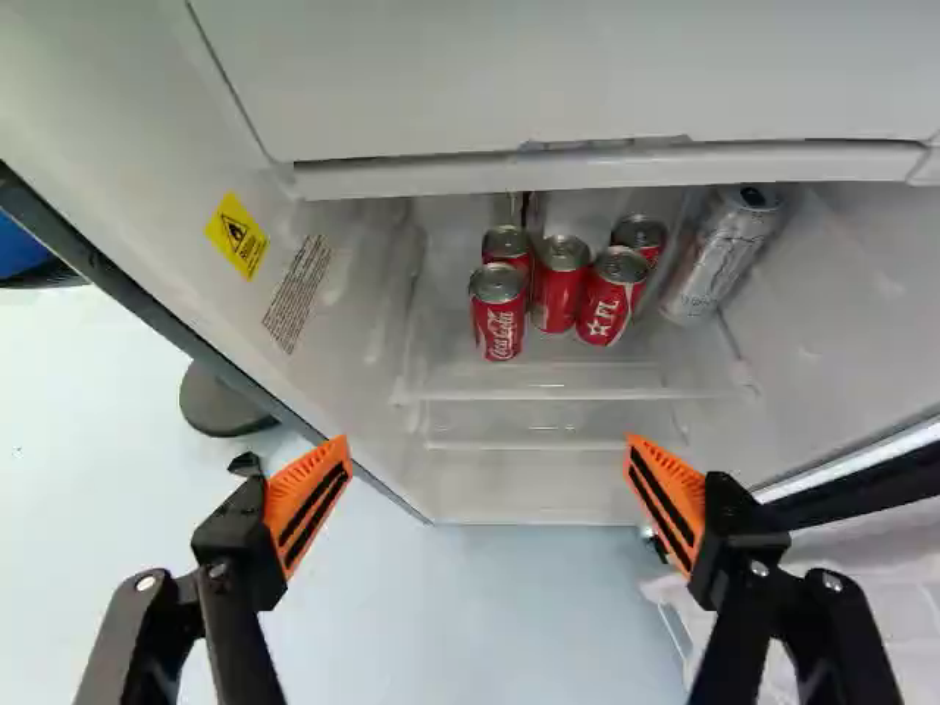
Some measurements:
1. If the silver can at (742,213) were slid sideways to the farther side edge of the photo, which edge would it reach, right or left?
left
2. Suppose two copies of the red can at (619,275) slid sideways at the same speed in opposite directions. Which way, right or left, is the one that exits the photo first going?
right
